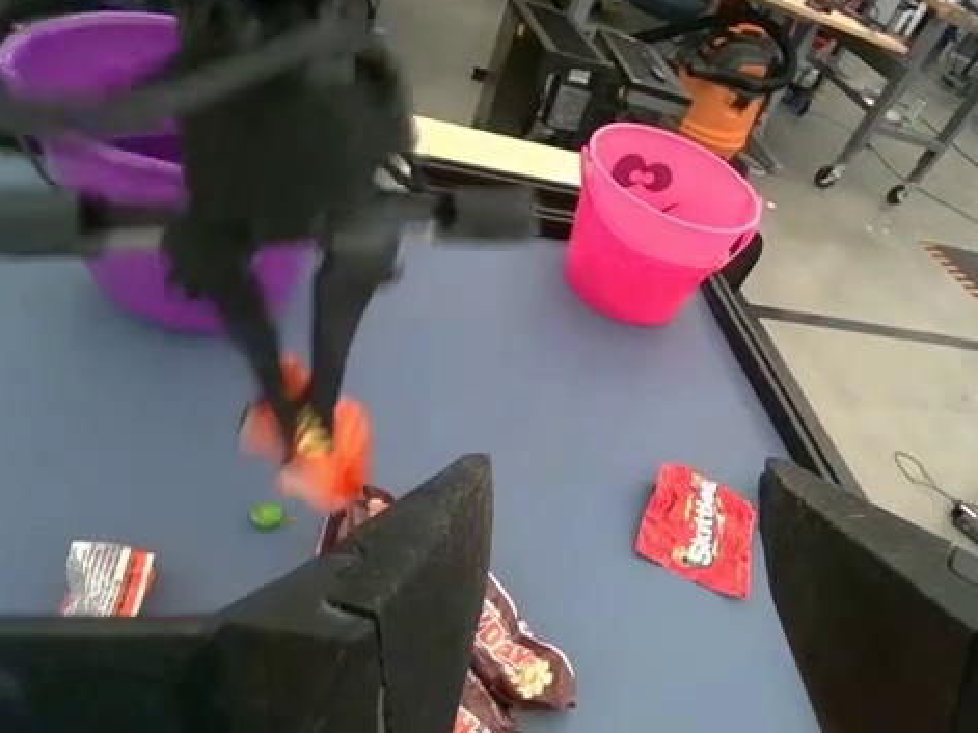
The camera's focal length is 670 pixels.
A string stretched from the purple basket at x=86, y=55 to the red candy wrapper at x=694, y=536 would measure 43.7 cm.
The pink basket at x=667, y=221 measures 12.1 cm across.
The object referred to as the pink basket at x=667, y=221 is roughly 17.2 cm long.
